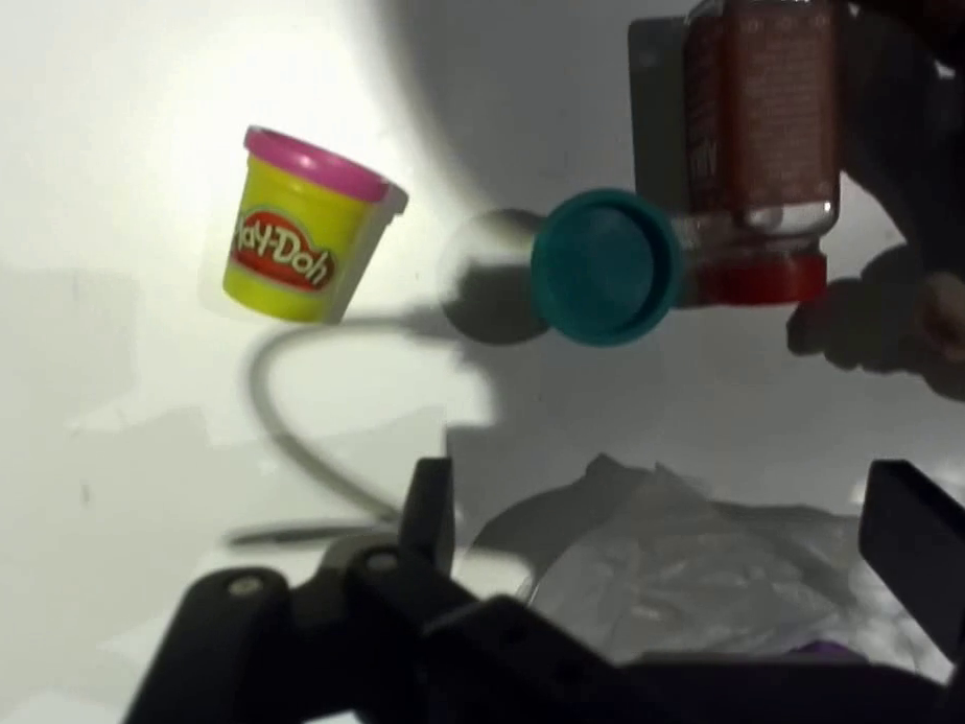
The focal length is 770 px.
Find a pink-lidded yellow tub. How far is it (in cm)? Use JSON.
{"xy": [296, 234], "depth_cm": 25.2}
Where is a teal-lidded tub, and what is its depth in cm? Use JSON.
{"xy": [606, 265], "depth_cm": 25.4}
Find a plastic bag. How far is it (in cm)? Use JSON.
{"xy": [682, 563], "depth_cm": 30.1}
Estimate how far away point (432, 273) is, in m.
0.301
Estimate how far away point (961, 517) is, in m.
0.130
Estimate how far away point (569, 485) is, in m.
0.324
